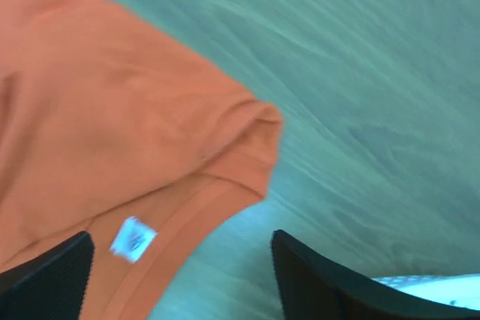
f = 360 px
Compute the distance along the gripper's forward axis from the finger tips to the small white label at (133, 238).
Roughly 5.7 centimetres.
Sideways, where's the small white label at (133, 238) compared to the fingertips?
For the small white label at (133, 238): 3.6 centimetres to the left.
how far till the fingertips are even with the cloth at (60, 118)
10.9 centimetres.
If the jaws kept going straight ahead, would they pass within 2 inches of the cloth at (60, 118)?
No.
